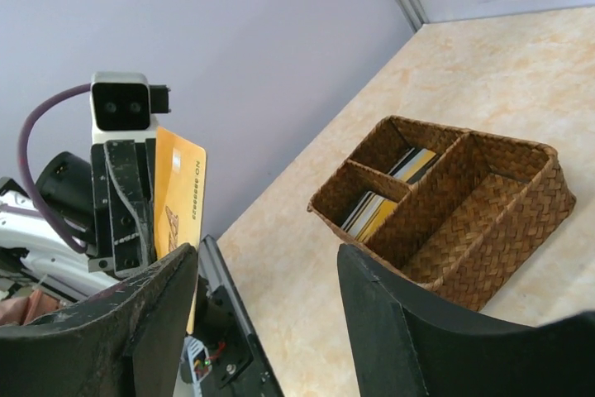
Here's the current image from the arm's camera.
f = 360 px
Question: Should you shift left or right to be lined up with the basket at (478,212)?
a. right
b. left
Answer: a

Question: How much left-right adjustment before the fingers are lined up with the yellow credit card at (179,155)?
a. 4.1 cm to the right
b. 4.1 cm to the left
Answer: b

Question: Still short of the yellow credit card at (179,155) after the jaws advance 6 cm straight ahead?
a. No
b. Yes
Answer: a

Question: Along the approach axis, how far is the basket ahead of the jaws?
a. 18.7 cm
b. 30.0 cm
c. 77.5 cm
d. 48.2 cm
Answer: a

